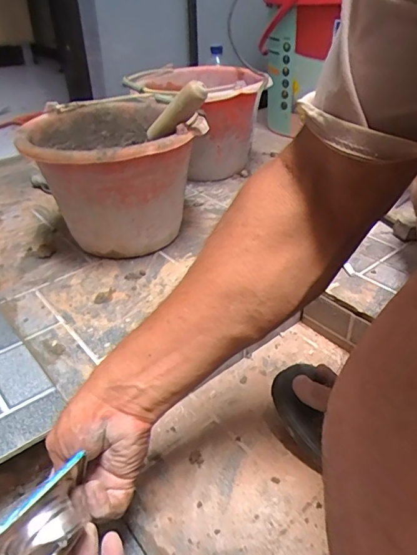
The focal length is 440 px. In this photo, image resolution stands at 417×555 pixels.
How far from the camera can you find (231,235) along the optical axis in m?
0.365

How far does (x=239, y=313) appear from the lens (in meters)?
0.362

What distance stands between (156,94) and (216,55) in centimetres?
47.5

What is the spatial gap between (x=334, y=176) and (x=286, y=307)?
110 millimetres

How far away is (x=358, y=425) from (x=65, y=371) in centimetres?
48.4

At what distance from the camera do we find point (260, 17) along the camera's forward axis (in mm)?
1231

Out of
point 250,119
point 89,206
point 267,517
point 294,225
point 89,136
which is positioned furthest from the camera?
point 250,119

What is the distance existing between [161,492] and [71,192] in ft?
1.414

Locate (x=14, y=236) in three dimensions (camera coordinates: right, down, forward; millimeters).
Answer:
(-356, -76, 811)

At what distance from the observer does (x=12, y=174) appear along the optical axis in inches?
40.91

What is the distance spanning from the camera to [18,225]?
33.19 inches

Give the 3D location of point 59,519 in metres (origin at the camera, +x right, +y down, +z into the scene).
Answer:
(-0.113, 0.184, 0.335)

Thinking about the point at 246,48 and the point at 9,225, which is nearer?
the point at 9,225

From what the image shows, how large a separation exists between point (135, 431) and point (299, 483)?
22.1 centimetres

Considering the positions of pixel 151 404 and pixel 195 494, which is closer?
pixel 151 404

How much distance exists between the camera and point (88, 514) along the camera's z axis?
378 millimetres

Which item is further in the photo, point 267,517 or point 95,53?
point 95,53

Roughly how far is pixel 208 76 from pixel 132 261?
1.948ft

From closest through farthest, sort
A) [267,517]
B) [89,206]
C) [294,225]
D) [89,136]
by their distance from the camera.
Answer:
[294,225]
[267,517]
[89,206]
[89,136]

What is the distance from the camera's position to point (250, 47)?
3.941 ft

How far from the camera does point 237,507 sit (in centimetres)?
47.2

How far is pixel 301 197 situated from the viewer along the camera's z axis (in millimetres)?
348

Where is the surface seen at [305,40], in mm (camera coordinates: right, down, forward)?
(241, -588, 1095)
